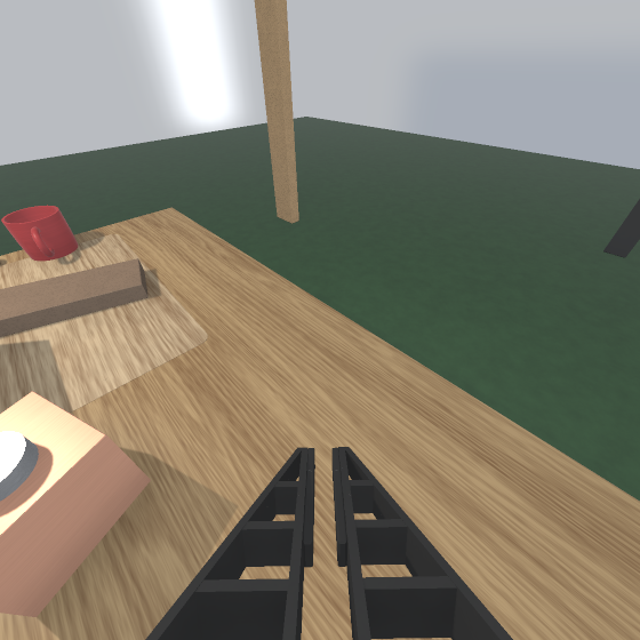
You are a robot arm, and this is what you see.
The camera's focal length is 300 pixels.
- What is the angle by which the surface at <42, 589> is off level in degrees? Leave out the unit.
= 90
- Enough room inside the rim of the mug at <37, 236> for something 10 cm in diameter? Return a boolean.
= false
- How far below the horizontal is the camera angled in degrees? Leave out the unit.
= 42
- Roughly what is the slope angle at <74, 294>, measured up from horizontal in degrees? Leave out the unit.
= 1
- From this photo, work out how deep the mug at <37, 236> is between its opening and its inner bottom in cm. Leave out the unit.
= 6
